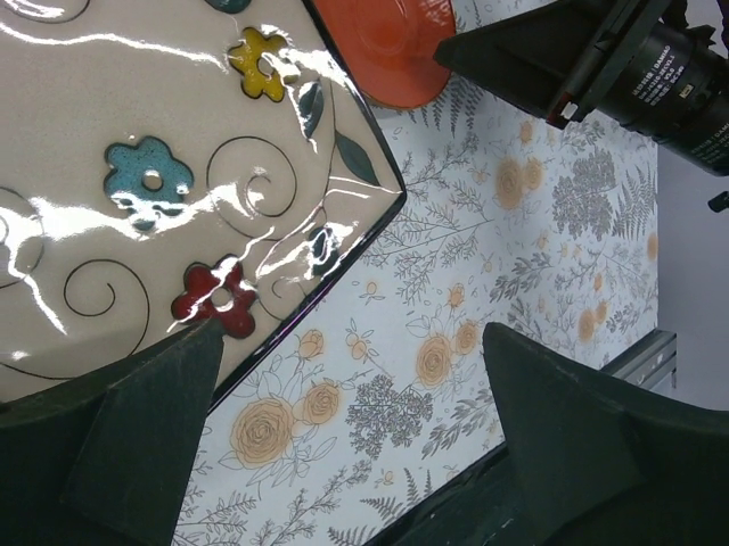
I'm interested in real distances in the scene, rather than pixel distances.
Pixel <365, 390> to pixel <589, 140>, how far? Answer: The distance is about 38.2 centimeters.
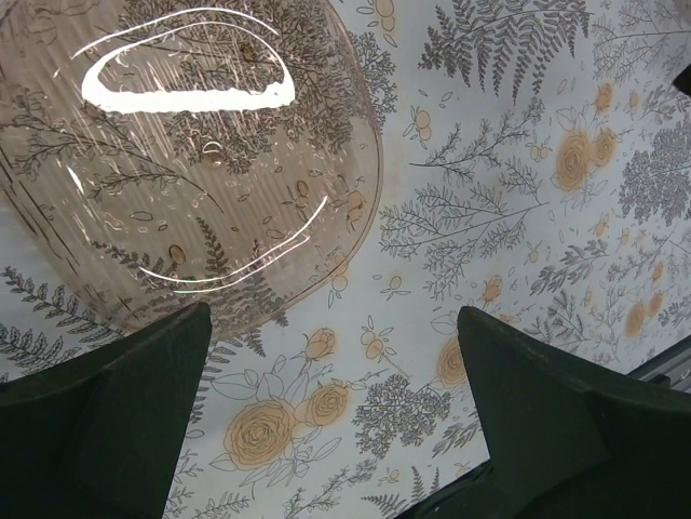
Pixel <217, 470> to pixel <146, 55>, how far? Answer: The distance is about 19.6 centimeters.
